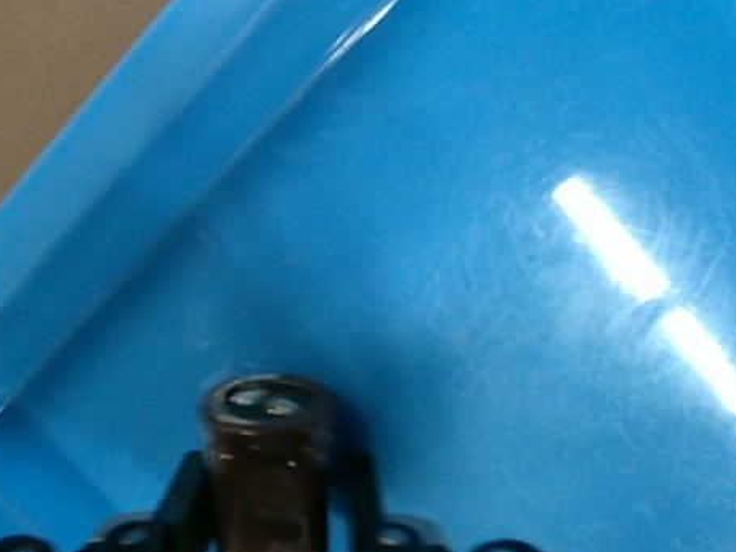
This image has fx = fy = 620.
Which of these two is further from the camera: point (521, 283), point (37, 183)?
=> point (521, 283)
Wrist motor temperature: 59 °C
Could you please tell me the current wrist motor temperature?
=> 59 °C
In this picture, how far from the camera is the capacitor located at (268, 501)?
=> about 131 mm
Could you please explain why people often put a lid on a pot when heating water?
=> A lid keeps the heat and steam in, so the water boils sooner.
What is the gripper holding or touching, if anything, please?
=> It appears to be holding a dark brown cylindrical object with two shiny metallic spots on its end.
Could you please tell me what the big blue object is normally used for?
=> Holding or carrying things
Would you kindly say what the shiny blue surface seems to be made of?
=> Plastic
